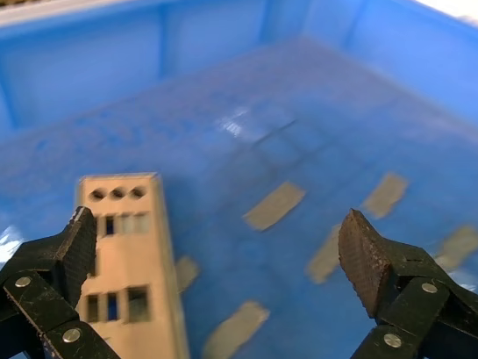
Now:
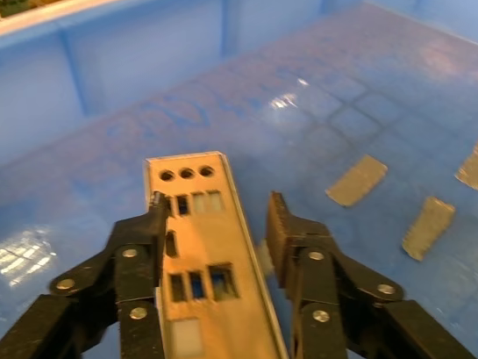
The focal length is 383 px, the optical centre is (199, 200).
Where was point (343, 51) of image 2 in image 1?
[277, 80]
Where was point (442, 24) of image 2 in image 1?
[367, 62]
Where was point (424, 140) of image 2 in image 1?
[340, 170]
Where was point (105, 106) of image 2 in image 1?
[38, 120]
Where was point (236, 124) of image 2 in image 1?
[167, 145]
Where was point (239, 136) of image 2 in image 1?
[169, 157]
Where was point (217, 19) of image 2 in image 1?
[155, 42]
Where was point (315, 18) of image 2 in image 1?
[254, 47]
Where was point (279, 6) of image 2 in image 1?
[218, 34]
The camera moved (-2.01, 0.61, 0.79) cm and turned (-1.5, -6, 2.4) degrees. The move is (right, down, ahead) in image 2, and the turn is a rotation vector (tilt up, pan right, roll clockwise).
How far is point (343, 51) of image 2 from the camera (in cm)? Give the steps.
Match in image 1: (277, 80)
Lens distortion: small
Corrected for the turn = (277, 80) rotated by (1.5, 6, -2.4) degrees = (315, 61)
Disparity in x = 315 - 343 = -28 px
Pixels from centre = 315 - 199 = 116 px
Depth = (focal length * move right - pixels from centre * move ahead) / disparity = (383 * (-2.01) - 116 * 0.79) / (-28) = (-769.83 - 91.64) / (-28) = -861.47 / (-28) = 30.8 cm
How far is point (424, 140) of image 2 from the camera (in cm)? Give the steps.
Match in image 1: (340, 170)
Lens distortion: small
Corrected for the turn = (340, 170) rotated by (1.5, 6, -2.4) degrees = (386, 151)
Disparity in x = 386 - 424 = -38 px
Pixels from centre = 386 - 199 = 187 px
Depth = (focal length * move right - pixels from centre * move ahead) / disparity = (383 * (-2.01) - 187 * 0.79) / (-38) = (-769.83 - 147.73) / (-38) = -917.56 / (-38) = 24.1 cm
